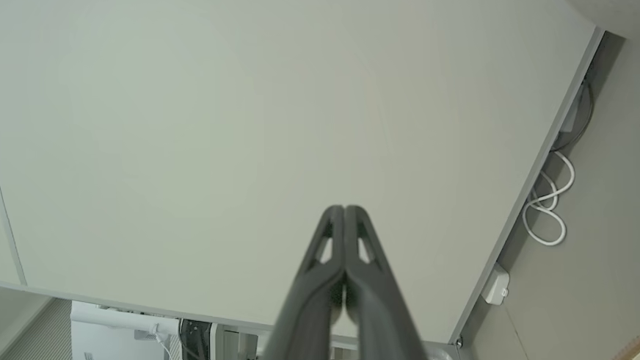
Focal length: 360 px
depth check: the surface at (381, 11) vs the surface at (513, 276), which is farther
It's the surface at (513, 276).
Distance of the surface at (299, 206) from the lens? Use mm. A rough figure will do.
The depth is 808 mm.
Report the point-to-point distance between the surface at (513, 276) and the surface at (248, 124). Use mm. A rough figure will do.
About 726 mm.
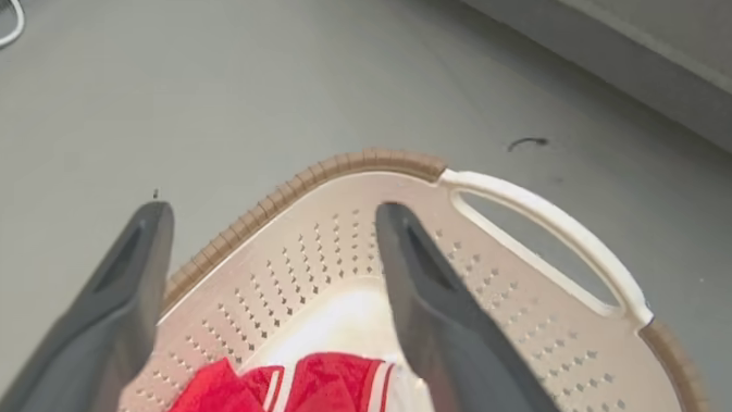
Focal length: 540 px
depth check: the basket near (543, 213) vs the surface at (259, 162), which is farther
It's the surface at (259, 162).
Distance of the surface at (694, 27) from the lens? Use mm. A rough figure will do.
The depth is 341 mm.
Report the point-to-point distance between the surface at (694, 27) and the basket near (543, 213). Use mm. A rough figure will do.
About 183 mm.
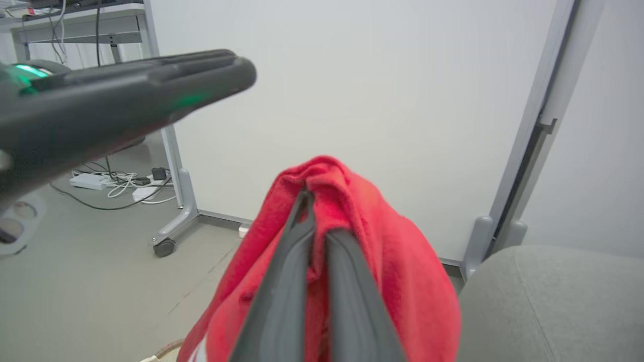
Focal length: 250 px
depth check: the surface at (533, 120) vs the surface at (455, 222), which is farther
It's the surface at (455, 222).
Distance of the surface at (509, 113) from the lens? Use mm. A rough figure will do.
The depth is 520 mm.
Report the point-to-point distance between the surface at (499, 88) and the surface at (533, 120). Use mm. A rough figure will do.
About 105 mm.
